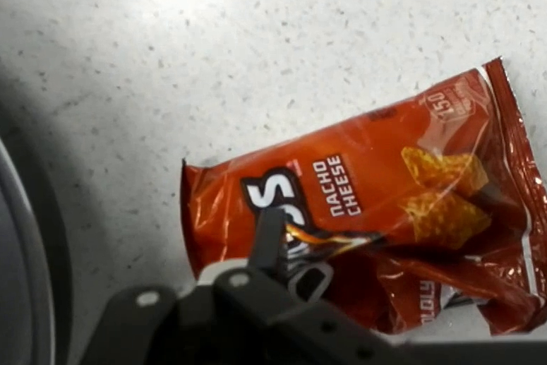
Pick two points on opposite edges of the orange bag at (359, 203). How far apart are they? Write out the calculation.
True size: about 8.7 cm
Edges: (333, 125), (402, 329)
Size in pixels = sqrt((402 - 333)^2 + (329 - 125)^2) = 215 px
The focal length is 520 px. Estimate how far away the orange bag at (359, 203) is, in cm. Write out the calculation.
Distance = focal length * true size / size in pixels = 520 * 8.7 / 215 = 21.0 cm
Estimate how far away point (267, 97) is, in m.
0.227
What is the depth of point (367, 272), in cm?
19.6
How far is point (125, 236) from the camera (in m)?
0.224
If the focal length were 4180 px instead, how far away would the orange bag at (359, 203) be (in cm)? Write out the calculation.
Distance = focal length * true size / size in pixels = 4180 * 8.7 / 215 = 169.1 cm
